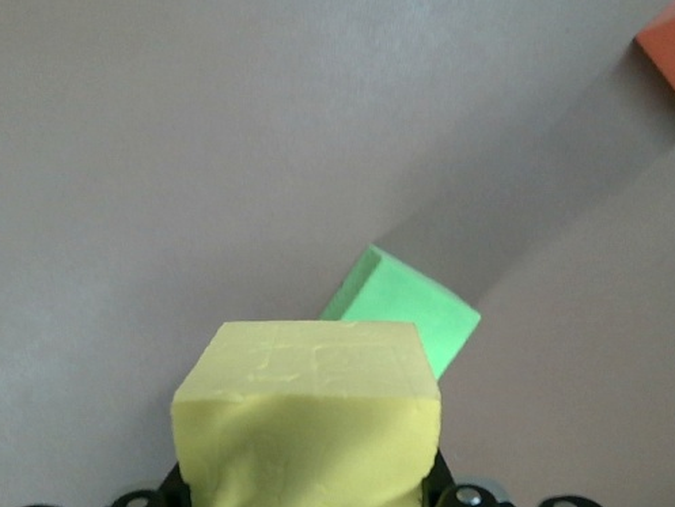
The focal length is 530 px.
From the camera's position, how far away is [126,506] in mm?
112

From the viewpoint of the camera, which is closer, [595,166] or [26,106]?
[26,106]

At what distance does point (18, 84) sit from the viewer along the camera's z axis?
0.289m

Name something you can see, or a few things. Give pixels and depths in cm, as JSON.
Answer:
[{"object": "yellow block", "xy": [308, 446], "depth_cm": 12.0}, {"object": "green block", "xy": [402, 307], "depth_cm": 25.8}]

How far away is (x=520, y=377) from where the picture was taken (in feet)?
1.084

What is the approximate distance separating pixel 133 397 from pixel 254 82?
0.655ft

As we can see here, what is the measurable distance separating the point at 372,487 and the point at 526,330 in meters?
0.232

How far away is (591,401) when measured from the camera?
335 millimetres

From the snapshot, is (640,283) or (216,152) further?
(640,283)

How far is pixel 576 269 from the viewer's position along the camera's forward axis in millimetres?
322

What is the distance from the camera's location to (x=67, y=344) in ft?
1.024

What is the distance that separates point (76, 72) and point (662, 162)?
0.345 meters

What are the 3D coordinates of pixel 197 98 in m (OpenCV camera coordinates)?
(-0.078, -0.087, 0.295)

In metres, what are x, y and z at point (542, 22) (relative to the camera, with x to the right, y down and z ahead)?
(0.118, -0.133, 0.298)

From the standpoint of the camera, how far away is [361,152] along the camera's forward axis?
304 mm

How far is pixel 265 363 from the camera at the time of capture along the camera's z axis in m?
0.137

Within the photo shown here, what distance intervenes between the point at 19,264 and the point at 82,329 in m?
0.051
